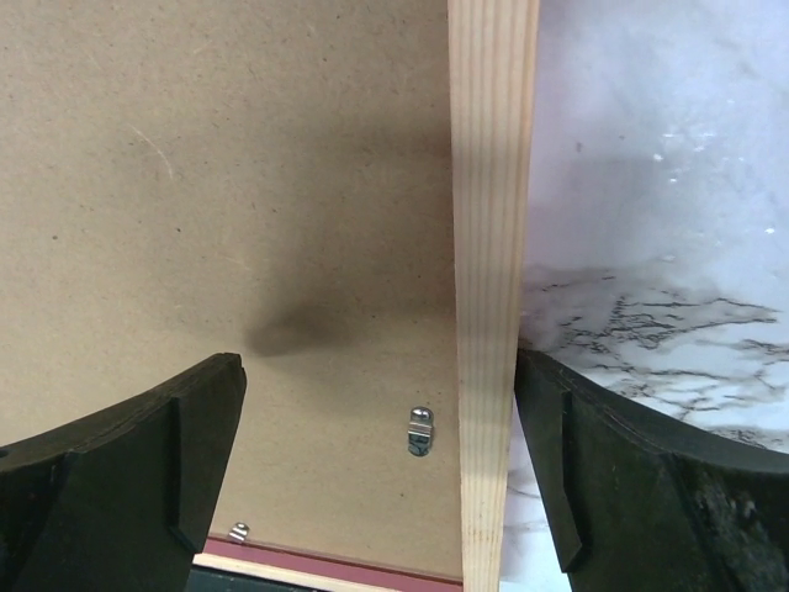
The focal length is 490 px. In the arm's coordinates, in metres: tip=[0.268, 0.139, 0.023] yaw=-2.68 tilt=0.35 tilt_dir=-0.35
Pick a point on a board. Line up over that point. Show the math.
Board: at (222, 185)
Where the gripper would land: (384, 347)
Gap right in the image ≈ -0.045 m
Gap up in the image ≈ 0.050 m
Image right, in the arm's axes = (cos(yaw), sin(yaw)) = (cos(-2.68), sin(-2.68)) = (-0.895, -0.445)
Image up, in the arm's axes = (-sin(yaw), cos(yaw)) = (0.445, -0.895)
Move = gap right × image right + gap up × image up = -0.045 × (-0.895, -0.445) + 0.050 × (0.445, -0.895) = (0.063, -0.025) m
Target = tip + move = (0.268, 0.139) + (0.063, -0.025) = (0.331, 0.114) m
Length of the move = √(0.063² + (-0.025)²) = 0.068 m
Already lined up (within 0.02 m)? 0.068 ≥ 0.02, so no
